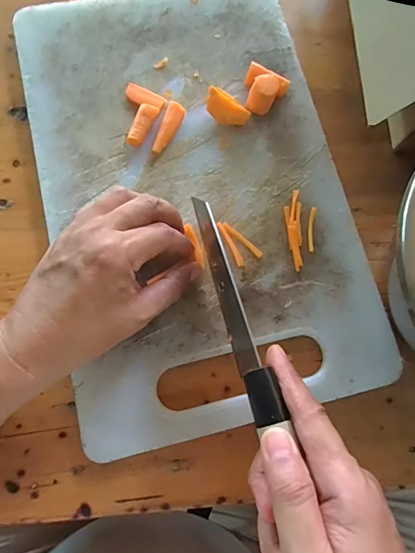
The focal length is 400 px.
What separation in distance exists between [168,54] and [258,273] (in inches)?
8.75

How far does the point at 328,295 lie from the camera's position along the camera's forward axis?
0.323 m

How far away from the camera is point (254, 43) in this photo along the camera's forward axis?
37.5 cm

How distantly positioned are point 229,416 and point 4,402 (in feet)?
0.496

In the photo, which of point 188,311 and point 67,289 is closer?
point 67,289

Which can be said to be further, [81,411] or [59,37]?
[59,37]

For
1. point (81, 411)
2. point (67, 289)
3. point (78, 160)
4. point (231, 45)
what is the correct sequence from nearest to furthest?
point (67, 289), point (81, 411), point (78, 160), point (231, 45)

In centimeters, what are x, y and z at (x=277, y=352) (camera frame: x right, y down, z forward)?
(4.3, 4.7, 24.6)

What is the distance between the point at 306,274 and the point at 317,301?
0.024 m

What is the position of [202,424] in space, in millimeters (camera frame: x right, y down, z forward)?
(-3, 109, 296)

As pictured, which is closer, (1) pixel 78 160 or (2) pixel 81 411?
(2) pixel 81 411

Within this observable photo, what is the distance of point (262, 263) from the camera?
32.6cm

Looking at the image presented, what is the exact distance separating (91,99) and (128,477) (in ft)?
1.026

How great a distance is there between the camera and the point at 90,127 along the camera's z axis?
343 mm

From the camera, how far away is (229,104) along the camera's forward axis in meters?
0.339

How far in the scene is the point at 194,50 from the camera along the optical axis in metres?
0.370

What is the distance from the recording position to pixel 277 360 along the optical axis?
24.2 centimetres

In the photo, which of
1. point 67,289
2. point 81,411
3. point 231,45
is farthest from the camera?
point 231,45

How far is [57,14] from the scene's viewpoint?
367 millimetres

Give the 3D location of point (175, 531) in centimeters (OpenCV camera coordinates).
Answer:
(-2.9, 23.3, 36.8)

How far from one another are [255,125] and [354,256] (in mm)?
145

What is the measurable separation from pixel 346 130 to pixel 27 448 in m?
0.382

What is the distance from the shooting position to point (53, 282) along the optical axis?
9.82 inches
